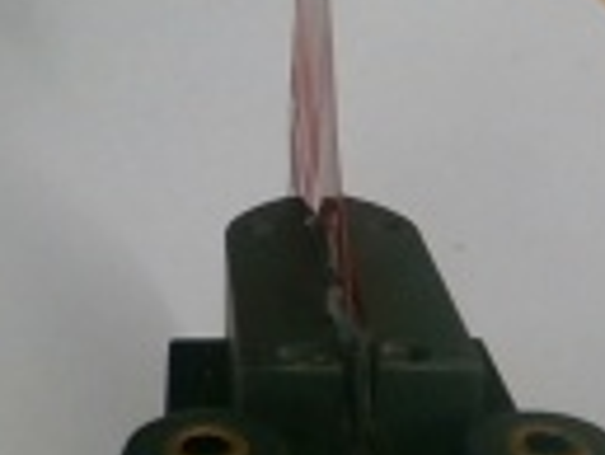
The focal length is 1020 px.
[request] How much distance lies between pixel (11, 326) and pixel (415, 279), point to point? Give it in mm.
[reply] 338
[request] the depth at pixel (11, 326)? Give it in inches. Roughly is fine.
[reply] 16
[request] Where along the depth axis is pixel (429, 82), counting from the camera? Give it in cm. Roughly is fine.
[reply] 46
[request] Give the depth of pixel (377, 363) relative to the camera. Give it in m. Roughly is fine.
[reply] 0.08
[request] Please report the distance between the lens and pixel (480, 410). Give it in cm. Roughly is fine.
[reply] 8
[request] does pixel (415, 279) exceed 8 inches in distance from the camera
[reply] No.
